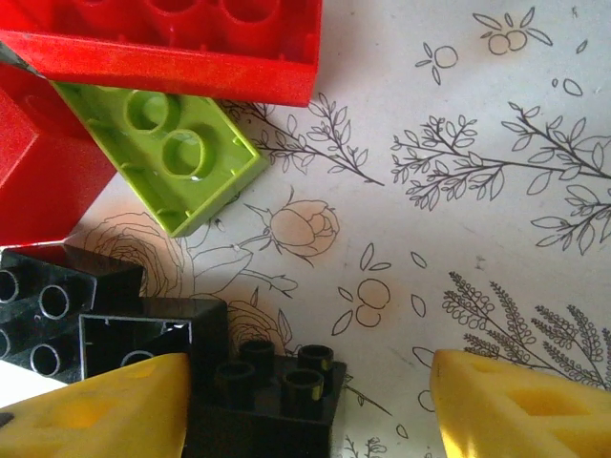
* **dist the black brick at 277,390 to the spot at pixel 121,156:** 7.3 cm
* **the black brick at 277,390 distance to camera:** 9.0 cm
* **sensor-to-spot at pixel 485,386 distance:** 7.0 cm
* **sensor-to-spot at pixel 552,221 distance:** 9.1 cm
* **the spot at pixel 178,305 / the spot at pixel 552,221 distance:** 10.0 cm
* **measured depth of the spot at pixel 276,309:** 10.7 cm
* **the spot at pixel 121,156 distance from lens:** 10.0 cm
